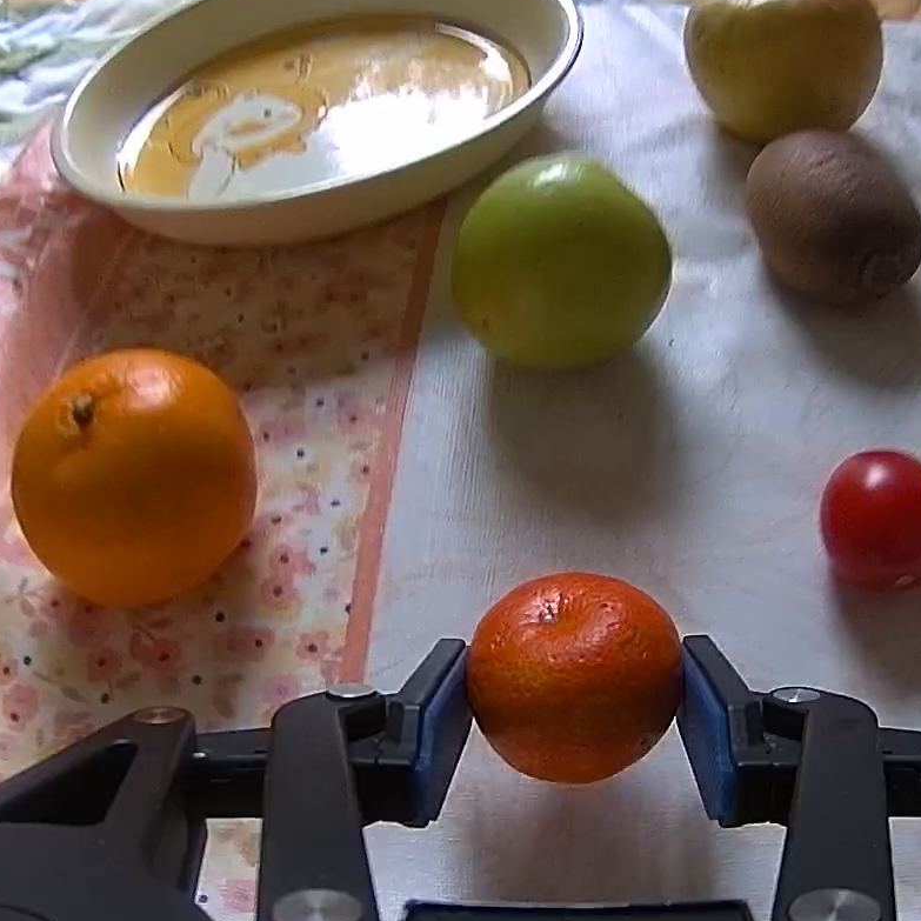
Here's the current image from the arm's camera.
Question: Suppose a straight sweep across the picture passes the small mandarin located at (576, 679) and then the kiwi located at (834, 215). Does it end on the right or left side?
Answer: right

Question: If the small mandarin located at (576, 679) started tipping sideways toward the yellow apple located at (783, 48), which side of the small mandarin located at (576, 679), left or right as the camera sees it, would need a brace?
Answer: right

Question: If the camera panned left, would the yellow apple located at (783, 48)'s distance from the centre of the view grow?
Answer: yes

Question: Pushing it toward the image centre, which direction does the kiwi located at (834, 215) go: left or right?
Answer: left

